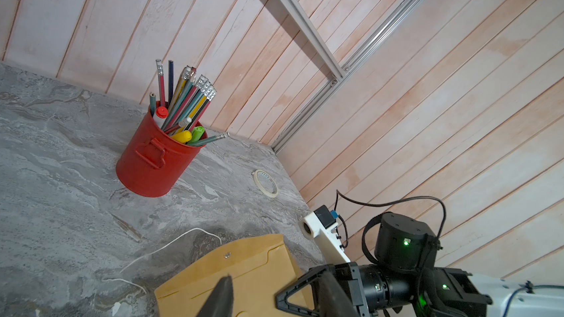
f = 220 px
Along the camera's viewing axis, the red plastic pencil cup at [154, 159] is 32 centimetres out.
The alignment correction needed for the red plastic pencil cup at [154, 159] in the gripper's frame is 17 centimetres to the left and 6 centimetres down.
